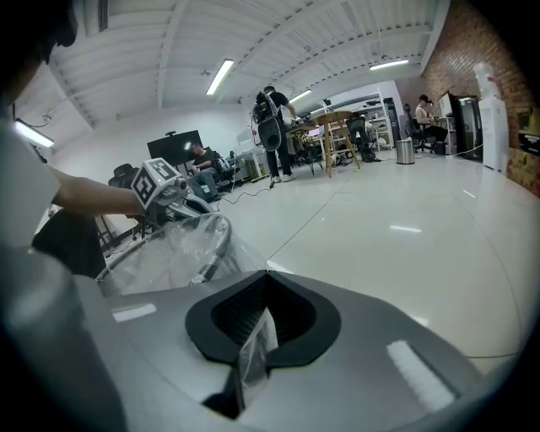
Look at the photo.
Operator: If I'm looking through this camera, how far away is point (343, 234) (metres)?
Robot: about 0.45 m
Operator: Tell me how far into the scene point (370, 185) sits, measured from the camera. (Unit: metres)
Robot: about 0.82 m
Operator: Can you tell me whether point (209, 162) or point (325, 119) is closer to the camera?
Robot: point (325, 119)
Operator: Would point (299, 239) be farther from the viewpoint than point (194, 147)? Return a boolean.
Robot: false
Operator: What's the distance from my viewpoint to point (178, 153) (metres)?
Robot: about 2.43 m
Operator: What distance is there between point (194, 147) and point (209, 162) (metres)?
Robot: about 0.53 m
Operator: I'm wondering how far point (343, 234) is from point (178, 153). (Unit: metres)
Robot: about 3.44 m
